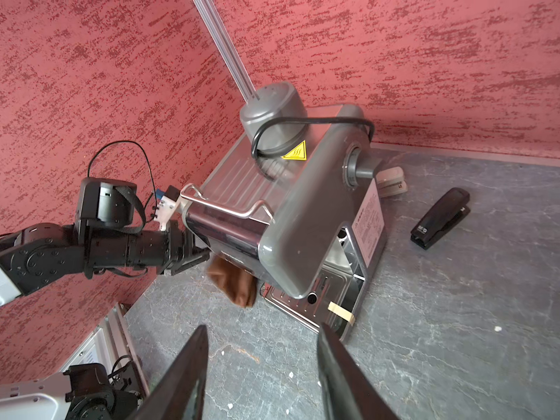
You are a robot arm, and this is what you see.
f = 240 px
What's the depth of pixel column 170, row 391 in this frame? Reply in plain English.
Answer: Its depth is about 62 millimetres.
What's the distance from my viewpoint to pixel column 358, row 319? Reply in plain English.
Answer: Roughly 399 millimetres from the viewpoint.
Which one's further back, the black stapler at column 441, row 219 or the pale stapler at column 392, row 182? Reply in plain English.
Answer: The pale stapler.
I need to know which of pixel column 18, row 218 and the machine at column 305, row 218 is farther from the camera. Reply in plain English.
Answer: Pixel column 18, row 218, it's more distant.
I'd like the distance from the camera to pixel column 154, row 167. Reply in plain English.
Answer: The depth is 642 millimetres.
